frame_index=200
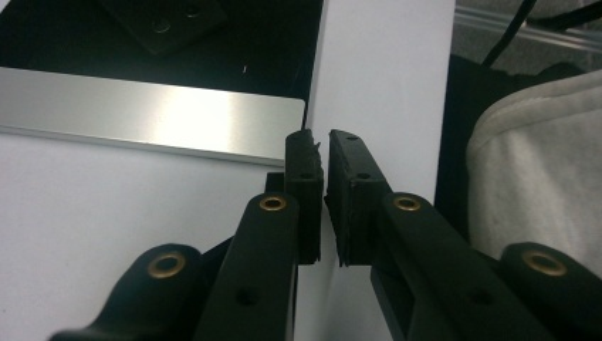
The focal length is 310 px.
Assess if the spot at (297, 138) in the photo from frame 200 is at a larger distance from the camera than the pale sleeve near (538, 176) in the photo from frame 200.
No.
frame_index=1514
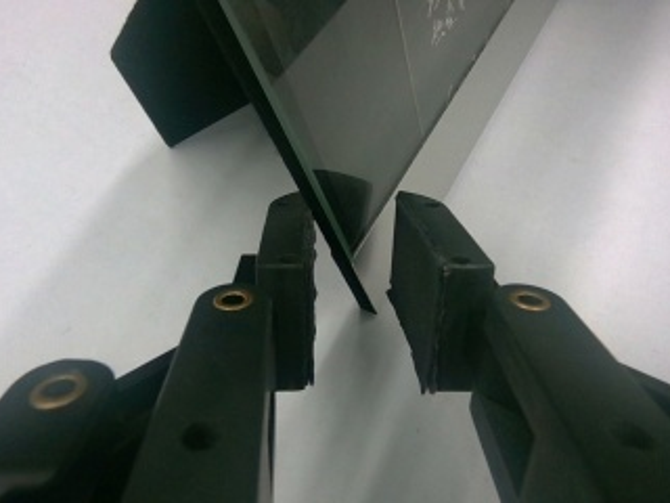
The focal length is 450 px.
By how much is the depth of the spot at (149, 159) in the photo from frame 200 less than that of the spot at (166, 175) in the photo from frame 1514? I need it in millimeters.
38 mm.
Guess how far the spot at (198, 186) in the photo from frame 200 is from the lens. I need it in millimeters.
About 119 mm.
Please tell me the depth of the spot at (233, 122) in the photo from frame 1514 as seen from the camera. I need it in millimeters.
About 164 mm.
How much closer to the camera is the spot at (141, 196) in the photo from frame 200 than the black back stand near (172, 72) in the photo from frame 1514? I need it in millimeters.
30 mm.
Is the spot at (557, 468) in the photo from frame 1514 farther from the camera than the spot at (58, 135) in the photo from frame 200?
No.
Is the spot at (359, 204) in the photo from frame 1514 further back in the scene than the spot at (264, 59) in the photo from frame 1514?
Yes.
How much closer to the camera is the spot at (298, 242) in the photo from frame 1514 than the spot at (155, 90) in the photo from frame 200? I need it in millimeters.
47 mm.
